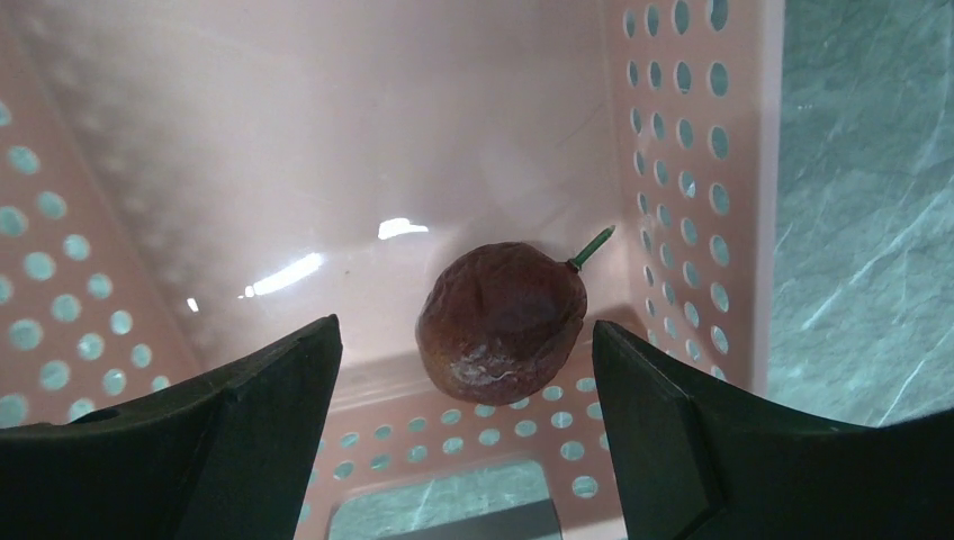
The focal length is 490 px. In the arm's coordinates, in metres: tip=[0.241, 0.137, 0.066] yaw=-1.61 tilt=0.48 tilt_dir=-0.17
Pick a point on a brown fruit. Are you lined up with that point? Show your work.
Brown fruit: at (505, 306)
Spot straight below the gripper: (466, 309)
Offset right in the image ~ 0.013 m
Offset up in the image ~ 0.002 m
Image right, in the arm's axes = (cos(yaw), sin(yaw)) = (cos(-1.61), sin(-1.61)) = (-0.039, -0.999)
Image up, in the arm's axes = (-sin(yaw), cos(yaw)) = (0.999, -0.039)
Move = offset right * image right + offset up * image up = 0.013 * (-0.039, -0.999) + 0.002 * (0.999, -0.039) = (0.001, -0.013) m
Target = tip + move = (0.241, 0.137) + (0.001, -0.013) = (0.242, 0.124) m
Length of the move = sqrt(0.001**2 + (-0.013)**2) = 0.013 m
Lined up (within 0.02 m)? 0.013 < 0.02, so yes
